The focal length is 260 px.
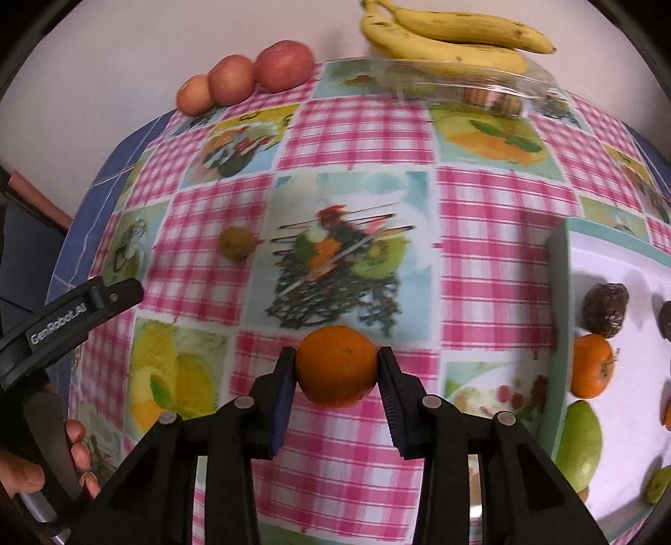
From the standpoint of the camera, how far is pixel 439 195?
0.504 feet

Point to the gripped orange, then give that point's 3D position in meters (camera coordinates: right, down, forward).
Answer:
[336, 366], at (0.001, 0.030, 0.095)

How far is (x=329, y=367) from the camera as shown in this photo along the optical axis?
0.313ft

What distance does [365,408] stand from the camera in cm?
12.8

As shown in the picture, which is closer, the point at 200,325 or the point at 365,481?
the point at 365,481

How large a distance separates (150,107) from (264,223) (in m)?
0.502

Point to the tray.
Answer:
(560, 294)

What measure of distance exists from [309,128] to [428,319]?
0.632 ft

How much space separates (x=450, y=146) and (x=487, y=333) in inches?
5.54

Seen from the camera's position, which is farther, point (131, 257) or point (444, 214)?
point (131, 257)

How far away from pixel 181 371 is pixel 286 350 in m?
0.111

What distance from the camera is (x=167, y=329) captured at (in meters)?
0.172

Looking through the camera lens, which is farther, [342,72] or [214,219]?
[342,72]

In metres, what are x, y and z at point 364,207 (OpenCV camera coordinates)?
(0.020, -0.053, 0.164)

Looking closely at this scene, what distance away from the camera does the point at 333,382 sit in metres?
0.094

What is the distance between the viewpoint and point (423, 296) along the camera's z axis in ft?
0.460

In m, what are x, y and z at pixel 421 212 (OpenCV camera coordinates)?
(0.056, -0.049, 0.154)

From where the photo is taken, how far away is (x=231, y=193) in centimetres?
19.9

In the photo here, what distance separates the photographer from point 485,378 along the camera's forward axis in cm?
11.8
